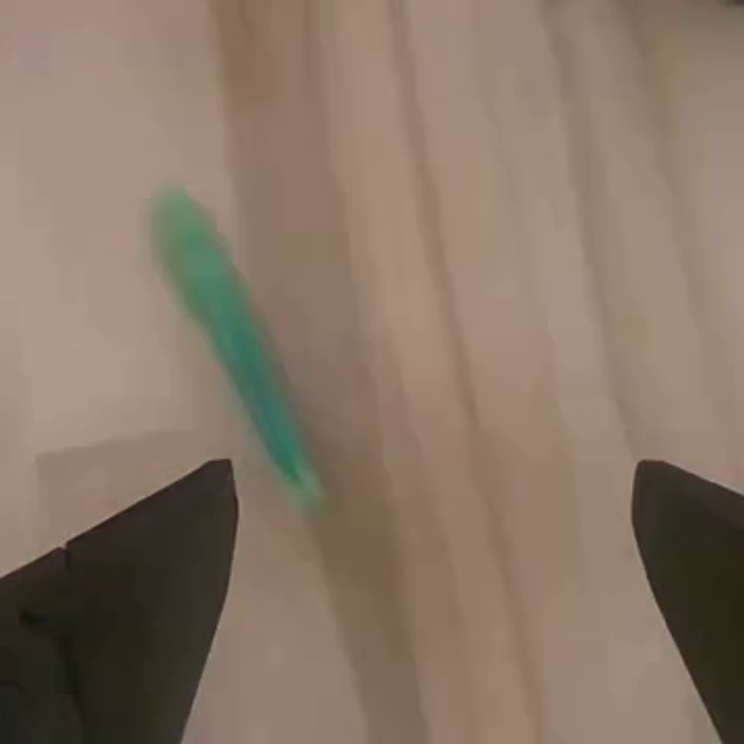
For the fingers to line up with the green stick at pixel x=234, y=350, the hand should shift 1.9 in left.
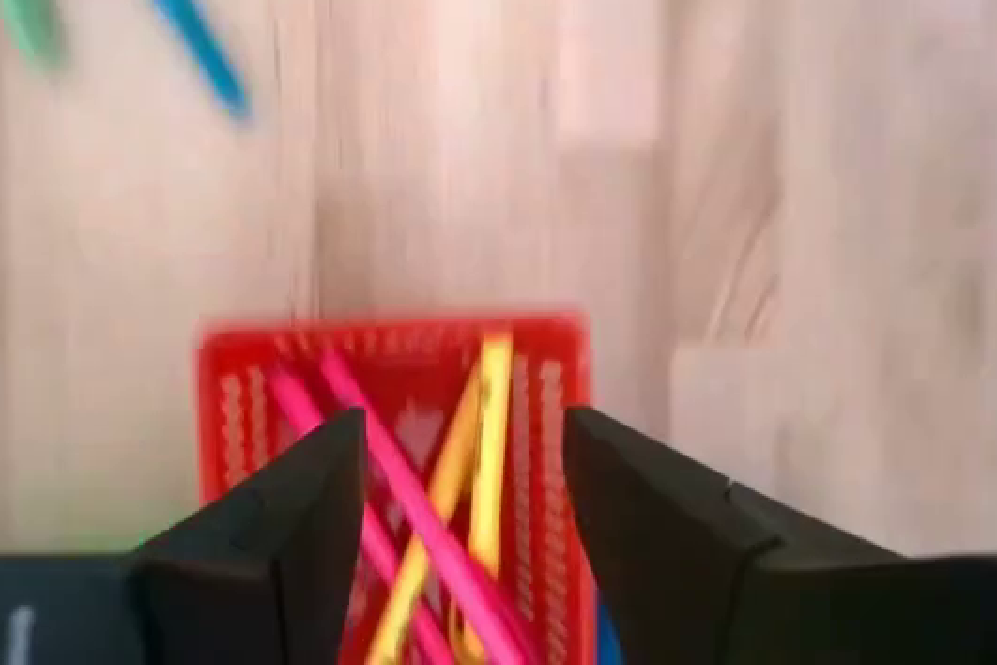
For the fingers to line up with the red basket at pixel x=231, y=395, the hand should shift 2.6 in left.
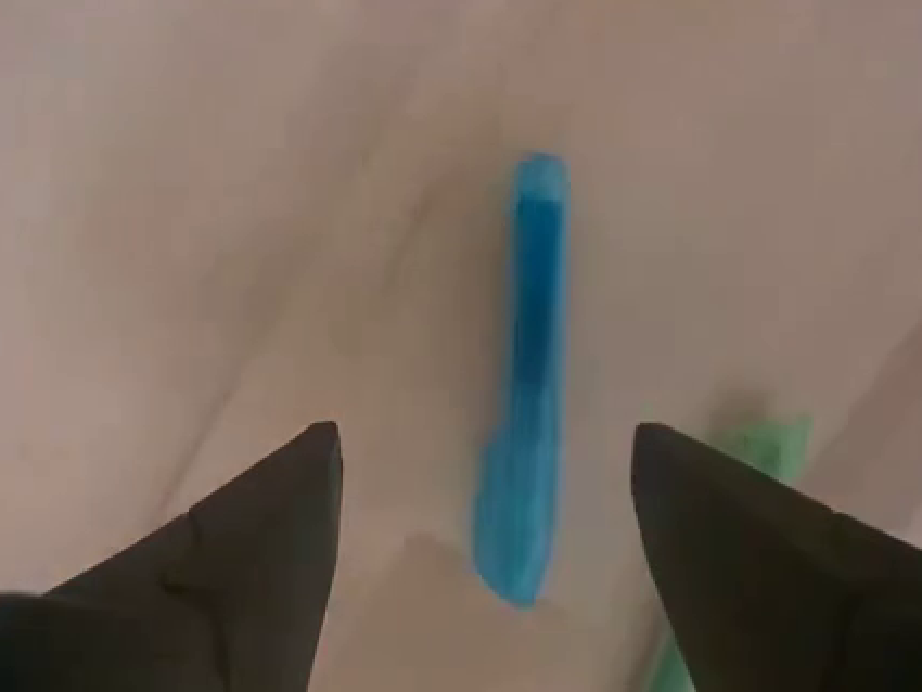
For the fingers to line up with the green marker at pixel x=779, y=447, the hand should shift 2.6 in right.
